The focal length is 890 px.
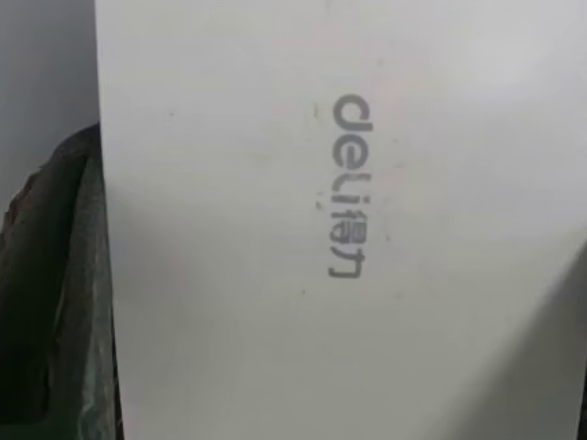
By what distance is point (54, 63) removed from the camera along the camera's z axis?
247 millimetres

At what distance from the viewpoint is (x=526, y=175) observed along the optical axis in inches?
3.96

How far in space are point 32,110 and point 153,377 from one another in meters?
0.17

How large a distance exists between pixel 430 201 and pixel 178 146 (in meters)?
0.03

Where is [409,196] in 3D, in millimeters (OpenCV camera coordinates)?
(13, -3, 102)

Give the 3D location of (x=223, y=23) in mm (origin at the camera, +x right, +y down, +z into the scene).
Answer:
(-8, -22, 98)

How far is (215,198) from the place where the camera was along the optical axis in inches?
4.10

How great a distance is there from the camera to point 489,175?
0.331ft

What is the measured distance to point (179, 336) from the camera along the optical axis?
0.11 m

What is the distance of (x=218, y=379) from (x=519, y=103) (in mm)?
50

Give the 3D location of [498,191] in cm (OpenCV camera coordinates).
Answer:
(2.3, -0.3, 10.1)

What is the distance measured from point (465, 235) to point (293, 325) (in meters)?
0.02

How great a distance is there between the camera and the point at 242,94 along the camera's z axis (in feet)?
0.33

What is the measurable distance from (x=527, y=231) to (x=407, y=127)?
19 mm

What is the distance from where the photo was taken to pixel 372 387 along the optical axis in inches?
4.35

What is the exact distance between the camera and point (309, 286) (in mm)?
107

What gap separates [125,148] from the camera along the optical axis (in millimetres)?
103
